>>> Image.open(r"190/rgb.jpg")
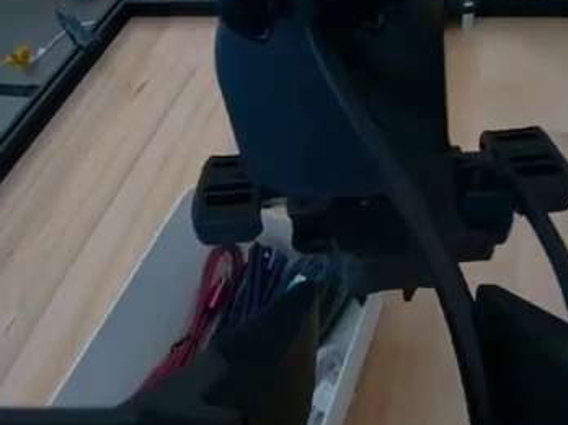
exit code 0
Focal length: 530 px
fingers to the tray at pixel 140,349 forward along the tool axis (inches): 7.0
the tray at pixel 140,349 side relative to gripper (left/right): left
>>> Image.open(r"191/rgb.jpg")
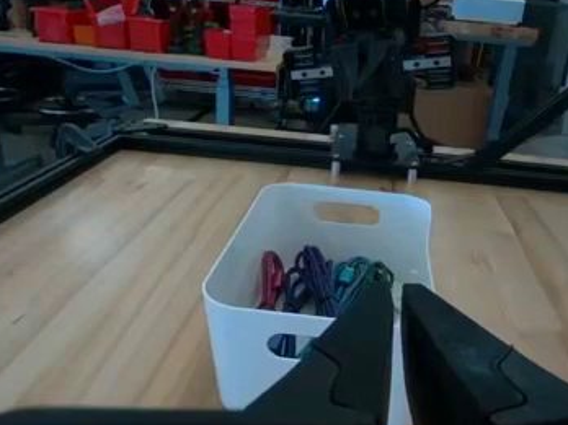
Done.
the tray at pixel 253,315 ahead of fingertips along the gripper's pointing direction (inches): 5.6
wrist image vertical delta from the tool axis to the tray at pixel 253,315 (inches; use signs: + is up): -3.2
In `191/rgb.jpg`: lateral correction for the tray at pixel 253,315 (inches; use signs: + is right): -2.5
